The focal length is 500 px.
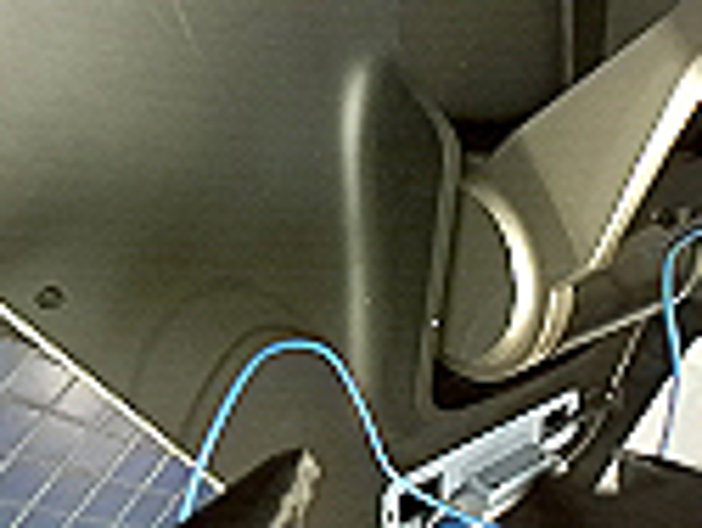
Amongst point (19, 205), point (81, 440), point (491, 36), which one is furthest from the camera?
point (81, 440)

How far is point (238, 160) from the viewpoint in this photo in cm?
23.3

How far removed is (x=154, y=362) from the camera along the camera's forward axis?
0.753 feet

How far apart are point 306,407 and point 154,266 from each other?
11.5cm

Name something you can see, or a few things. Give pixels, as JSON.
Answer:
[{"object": "thin blue cable", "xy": [339, 362]}]

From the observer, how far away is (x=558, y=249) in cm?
22.3

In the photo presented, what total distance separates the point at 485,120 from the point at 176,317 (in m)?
0.245

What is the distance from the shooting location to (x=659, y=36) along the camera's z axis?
0.190 meters

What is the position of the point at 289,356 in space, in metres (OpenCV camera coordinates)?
(-0.032, 0.049, 0.267)

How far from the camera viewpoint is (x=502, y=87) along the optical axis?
1.164 feet

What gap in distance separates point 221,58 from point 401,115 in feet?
0.283

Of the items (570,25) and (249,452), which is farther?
(570,25)

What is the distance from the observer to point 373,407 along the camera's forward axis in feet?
0.996

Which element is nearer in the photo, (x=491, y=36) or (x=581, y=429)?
(x=491, y=36)

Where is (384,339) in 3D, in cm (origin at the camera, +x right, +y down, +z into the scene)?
(2.0, 4.4, 28.8)

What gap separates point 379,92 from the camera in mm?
253

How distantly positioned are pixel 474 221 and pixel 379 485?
0.632ft

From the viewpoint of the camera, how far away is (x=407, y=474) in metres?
0.342
